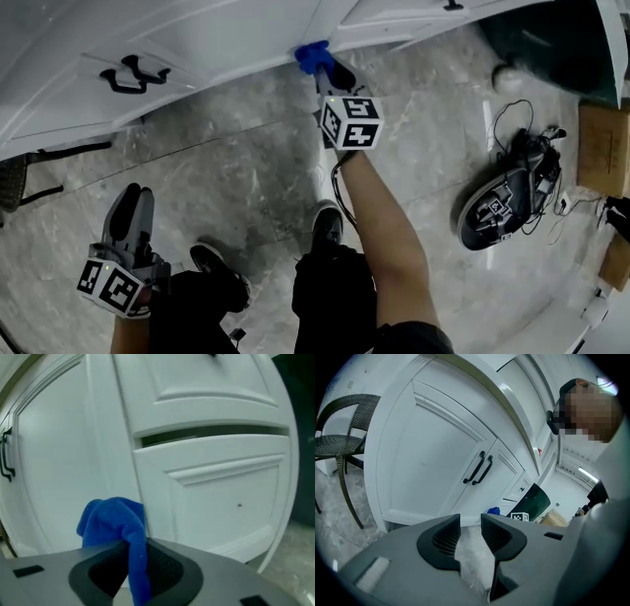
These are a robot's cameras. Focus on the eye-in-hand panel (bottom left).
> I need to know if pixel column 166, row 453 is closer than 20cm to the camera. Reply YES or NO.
YES.
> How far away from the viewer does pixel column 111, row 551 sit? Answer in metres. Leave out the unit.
0.063
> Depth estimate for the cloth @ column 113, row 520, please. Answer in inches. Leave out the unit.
3.6
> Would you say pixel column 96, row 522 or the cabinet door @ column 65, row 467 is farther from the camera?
cabinet door @ column 65, row 467
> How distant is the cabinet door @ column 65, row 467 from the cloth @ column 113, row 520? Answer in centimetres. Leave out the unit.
10.7
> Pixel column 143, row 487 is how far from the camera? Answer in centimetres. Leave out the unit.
12.1
